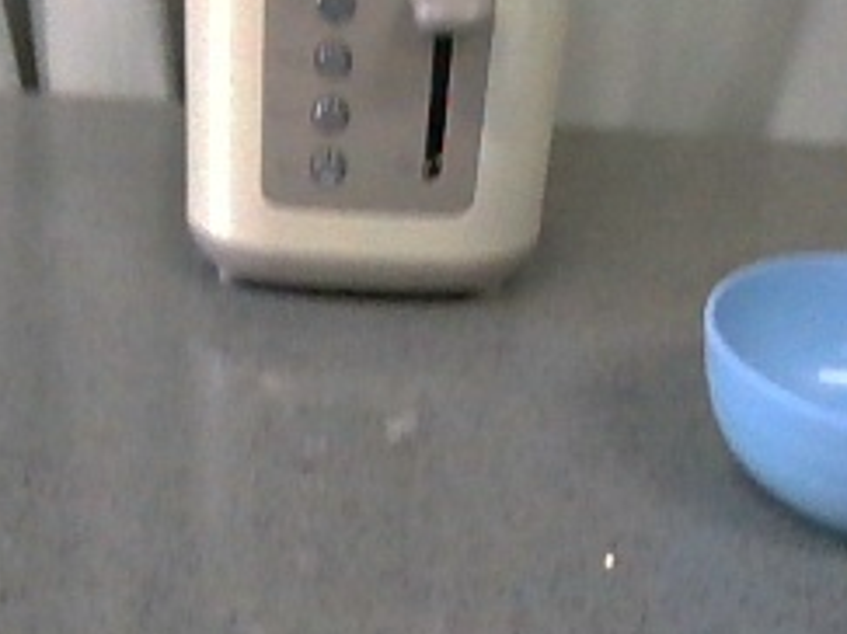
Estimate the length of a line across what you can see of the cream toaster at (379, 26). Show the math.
Physical size ≈ 14.2 cm
Edges: (187, 20), (564, 32)
Size in pixels = sqrt((564 - 187)^2 + (32 - 20)^2) = 377 px
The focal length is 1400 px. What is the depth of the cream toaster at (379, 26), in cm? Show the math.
Distance from the camera = focal length * physical size / size in pixels = 1400 * 14.2 / 377 = 52.7 cm
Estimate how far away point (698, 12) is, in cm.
75.1
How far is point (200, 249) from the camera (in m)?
0.584
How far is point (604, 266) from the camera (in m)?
0.626
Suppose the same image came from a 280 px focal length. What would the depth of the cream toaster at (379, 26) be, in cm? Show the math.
Distance from the camera = focal length * physical size / size in pixels = 280 * 14.2 / 377 = 10.5 cm
